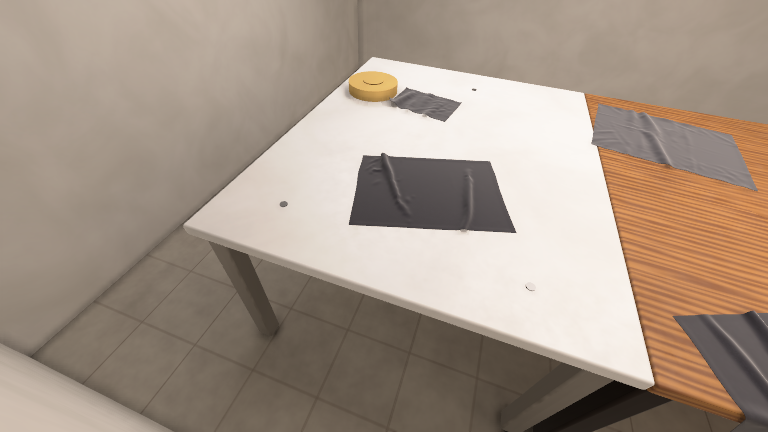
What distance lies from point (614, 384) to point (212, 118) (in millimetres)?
2199

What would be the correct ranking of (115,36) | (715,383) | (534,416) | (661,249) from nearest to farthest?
(715,383), (661,249), (534,416), (115,36)

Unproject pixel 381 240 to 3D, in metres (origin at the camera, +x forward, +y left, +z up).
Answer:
(0.866, 0.007, -0.069)

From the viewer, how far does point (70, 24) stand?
1.144 metres

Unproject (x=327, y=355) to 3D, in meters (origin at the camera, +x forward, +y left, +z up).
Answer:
(1.357, 0.248, -0.612)

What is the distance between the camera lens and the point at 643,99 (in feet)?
9.643

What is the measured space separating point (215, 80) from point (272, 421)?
1.790m

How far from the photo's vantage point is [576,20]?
2720mm

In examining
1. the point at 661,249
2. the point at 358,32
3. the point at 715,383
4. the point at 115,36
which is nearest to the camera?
the point at 715,383

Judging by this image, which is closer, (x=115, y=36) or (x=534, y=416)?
(x=534, y=416)

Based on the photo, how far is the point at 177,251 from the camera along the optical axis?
171.4 cm

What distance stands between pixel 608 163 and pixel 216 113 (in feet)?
6.715

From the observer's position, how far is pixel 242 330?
4.658 ft

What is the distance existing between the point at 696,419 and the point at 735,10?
3004 millimetres

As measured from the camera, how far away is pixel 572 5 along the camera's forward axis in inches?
104.83

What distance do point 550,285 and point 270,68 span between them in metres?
2.273

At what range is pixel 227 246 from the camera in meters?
0.868

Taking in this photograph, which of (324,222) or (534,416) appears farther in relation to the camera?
(534,416)

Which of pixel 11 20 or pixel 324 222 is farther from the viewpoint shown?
pixel 11 20

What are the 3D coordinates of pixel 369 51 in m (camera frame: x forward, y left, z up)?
(3.506, 0.164, 1.864)

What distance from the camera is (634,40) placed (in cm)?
267.9

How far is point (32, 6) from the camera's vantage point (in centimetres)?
104.1

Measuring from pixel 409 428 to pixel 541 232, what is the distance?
0.888 meters
